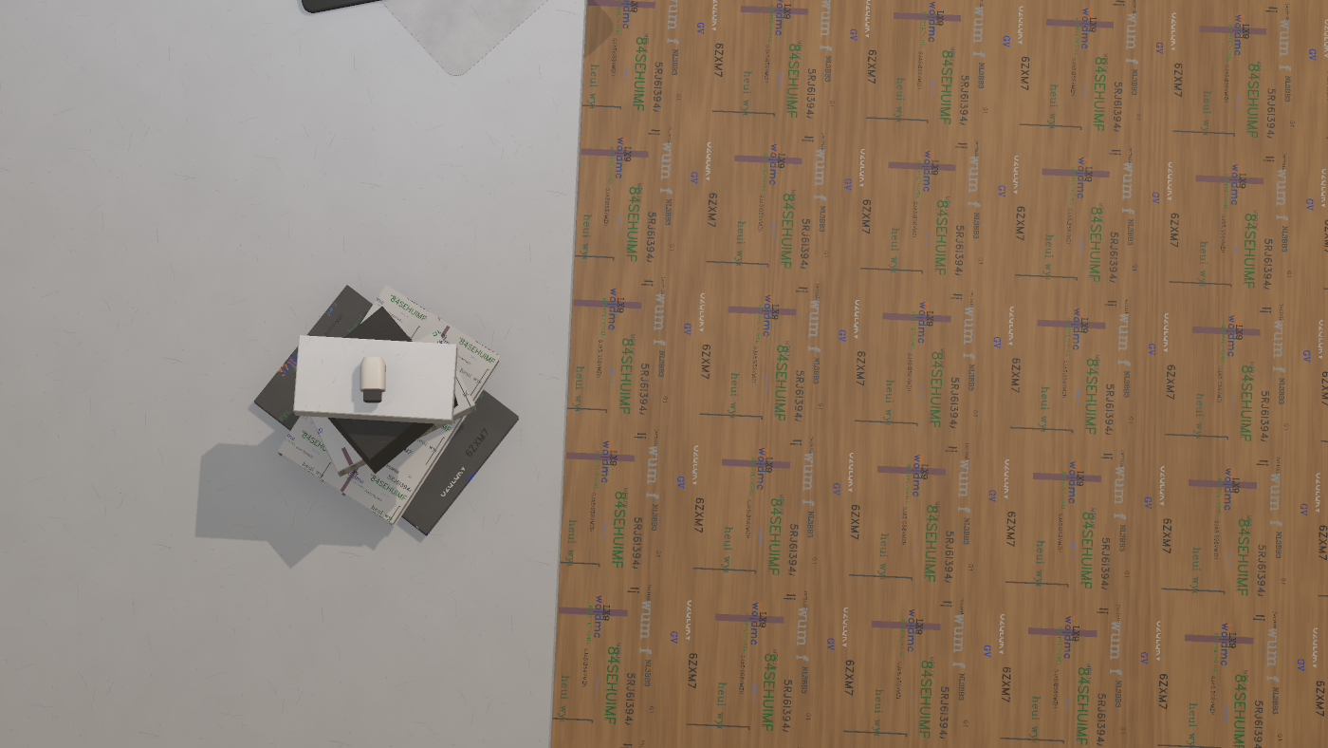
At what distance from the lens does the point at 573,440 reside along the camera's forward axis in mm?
4938

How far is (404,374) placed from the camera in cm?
399.1

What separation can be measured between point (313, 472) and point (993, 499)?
1072mm

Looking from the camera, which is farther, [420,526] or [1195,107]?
[1195,107]

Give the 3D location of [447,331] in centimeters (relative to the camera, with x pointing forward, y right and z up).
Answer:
(414.1, -20.5, 4.0)

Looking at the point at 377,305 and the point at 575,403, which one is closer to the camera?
the point at 377,305

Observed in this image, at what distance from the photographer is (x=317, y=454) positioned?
412.0cm

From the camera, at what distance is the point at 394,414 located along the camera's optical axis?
156.86 inches

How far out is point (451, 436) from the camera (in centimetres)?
414.8

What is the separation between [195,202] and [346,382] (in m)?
0.32

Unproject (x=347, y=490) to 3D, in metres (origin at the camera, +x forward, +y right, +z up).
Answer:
(4.115, -0.297, -0.109)

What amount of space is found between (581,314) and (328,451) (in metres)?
0.91

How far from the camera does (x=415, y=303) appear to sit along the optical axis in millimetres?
4145

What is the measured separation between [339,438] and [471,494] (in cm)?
14.6

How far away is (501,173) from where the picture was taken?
4207 mm

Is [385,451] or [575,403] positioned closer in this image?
[385,451]

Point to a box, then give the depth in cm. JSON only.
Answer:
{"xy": [407, 380], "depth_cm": 399.0}

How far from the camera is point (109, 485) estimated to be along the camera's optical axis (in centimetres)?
415.5
